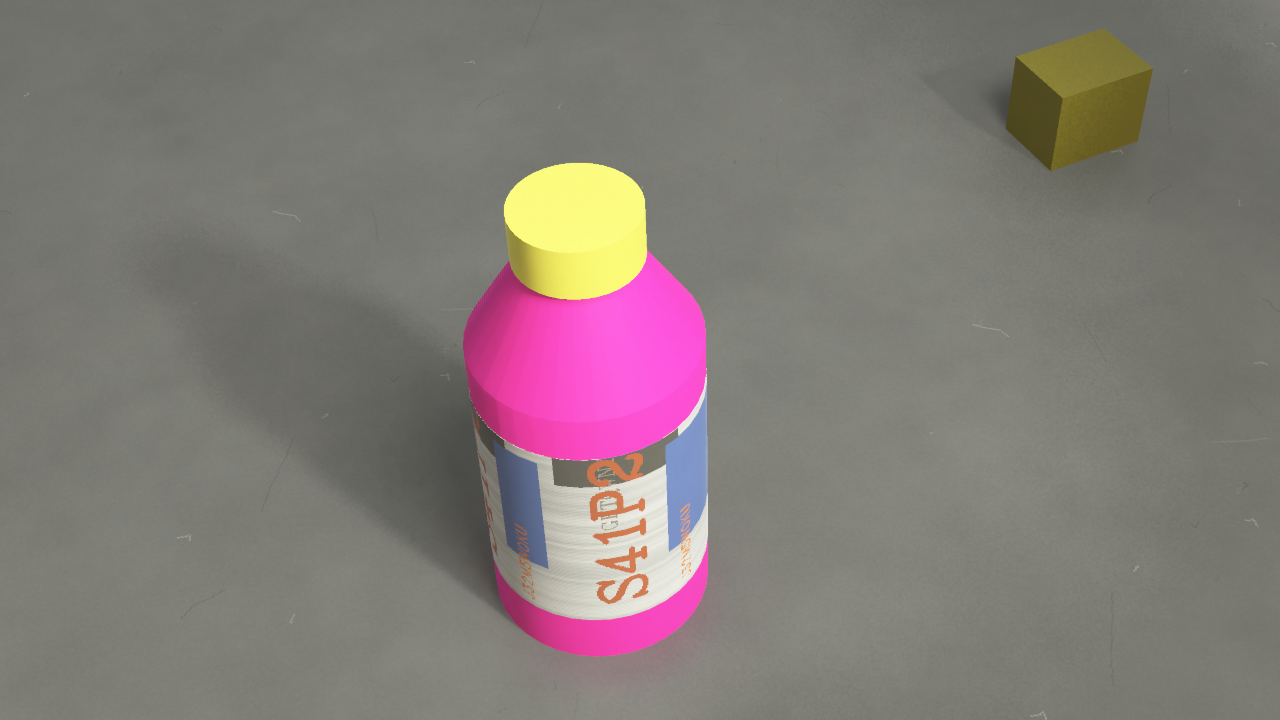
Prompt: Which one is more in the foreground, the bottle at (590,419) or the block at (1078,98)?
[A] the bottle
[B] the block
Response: [A] the bottle

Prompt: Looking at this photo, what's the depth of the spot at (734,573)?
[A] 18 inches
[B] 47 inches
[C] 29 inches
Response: [A] 18 inches

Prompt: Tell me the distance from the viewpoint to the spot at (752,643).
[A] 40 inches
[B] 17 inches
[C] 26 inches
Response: [B] 17 inches

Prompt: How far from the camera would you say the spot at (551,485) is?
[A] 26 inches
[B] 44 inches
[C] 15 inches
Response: [C] 15 inches

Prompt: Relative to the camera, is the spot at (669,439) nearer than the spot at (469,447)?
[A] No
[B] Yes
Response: [B] Yes

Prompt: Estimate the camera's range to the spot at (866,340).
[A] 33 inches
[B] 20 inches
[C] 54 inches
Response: [B] 20 inches

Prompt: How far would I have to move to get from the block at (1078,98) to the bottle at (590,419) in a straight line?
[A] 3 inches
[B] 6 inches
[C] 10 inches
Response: [C] 10 inches

